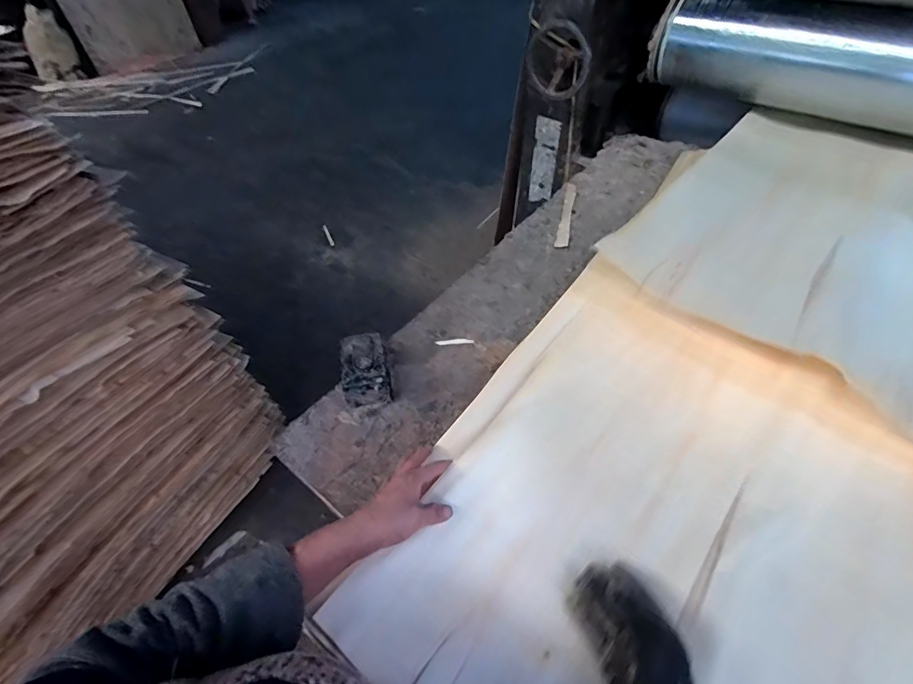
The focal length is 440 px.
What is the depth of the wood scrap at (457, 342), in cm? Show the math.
Edge pixels: (434, 343), (474, 340)
Physical span ≈ 7.2 cm
Span in the image = sqrt((474 - 434)^2 + (343 - 340)^2) = 40 px
Distance = focal length * physical span / span in the image = 440 * 7.2 / 40 = 79.2 cm
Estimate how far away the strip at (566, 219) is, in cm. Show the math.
Edge pixels: (573, 184), (560, 248)
Physical span ≈ 15.2 cm
Span in the image = sqrt((573 - 560)^2 + (248 - 184)^2) = 65 px
Distance = focal length * physical span / span in the image = 440 * 15.2 / 65 = 102.9 cm
